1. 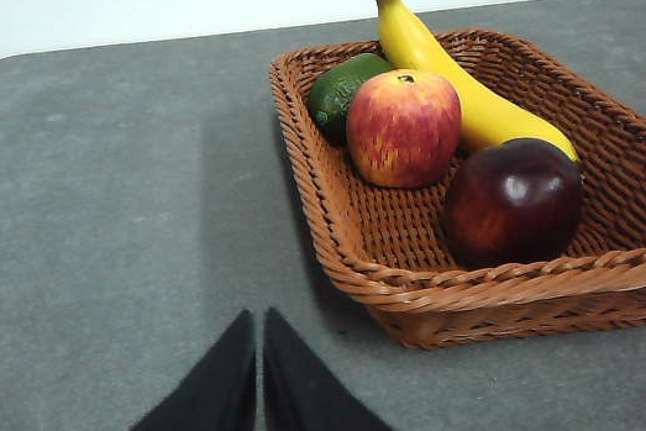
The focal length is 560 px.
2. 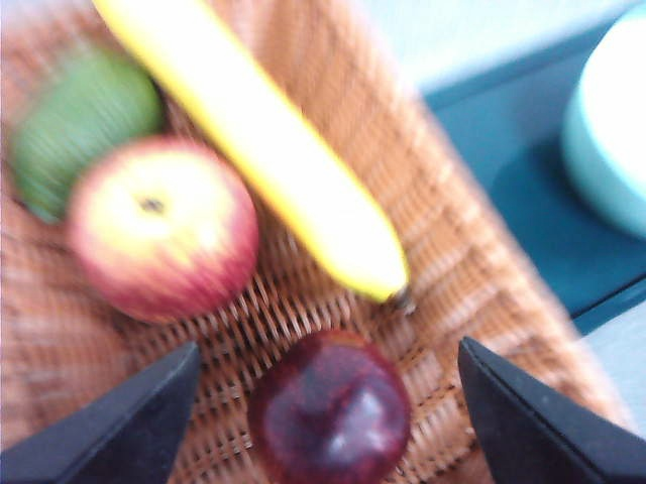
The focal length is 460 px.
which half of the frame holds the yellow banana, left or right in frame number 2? Left.
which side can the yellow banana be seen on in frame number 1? Right.
